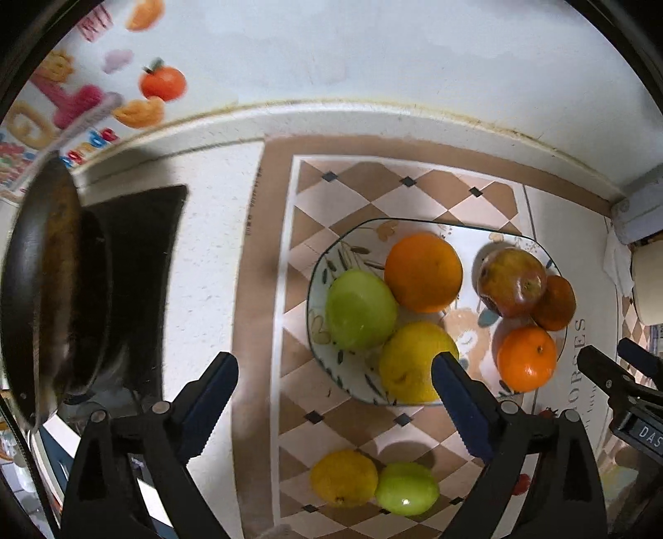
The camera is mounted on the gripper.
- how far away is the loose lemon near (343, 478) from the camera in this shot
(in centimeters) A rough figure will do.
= 16
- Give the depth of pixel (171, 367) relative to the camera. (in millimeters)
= 225
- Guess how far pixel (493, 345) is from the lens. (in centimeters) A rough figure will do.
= 21
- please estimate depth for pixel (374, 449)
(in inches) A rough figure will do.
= 8
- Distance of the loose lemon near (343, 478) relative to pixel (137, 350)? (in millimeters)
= 256
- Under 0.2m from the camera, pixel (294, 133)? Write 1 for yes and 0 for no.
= 0
